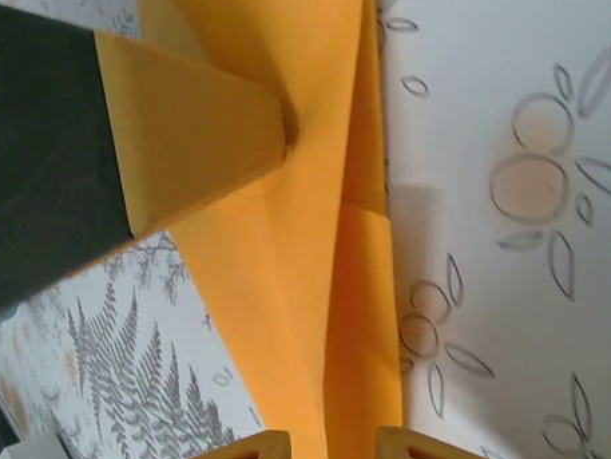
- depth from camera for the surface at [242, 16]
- Estimated at 12.3 cm.
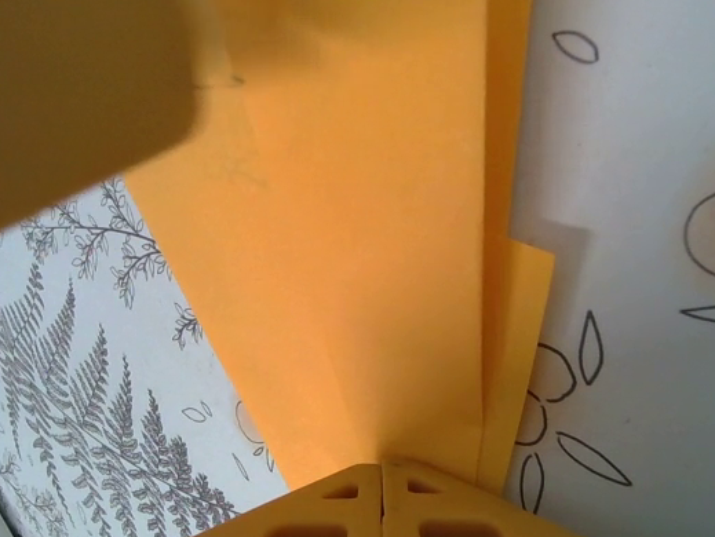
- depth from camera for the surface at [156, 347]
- Estimated at 13.5 cm.
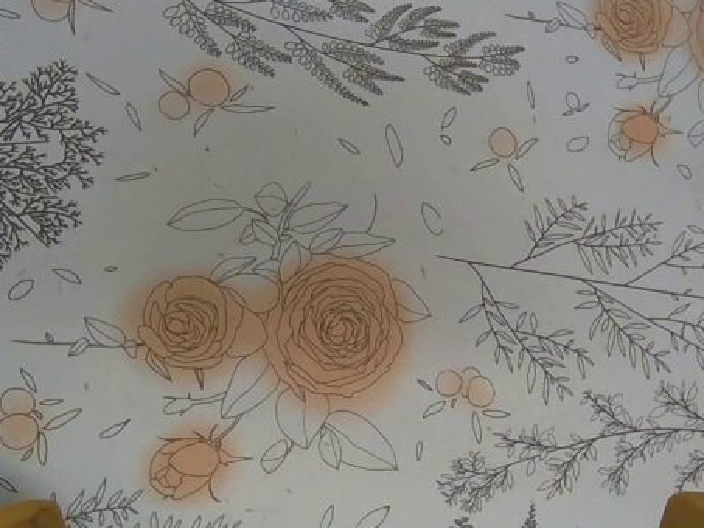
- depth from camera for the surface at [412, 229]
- Estimated at 18.5 cm.
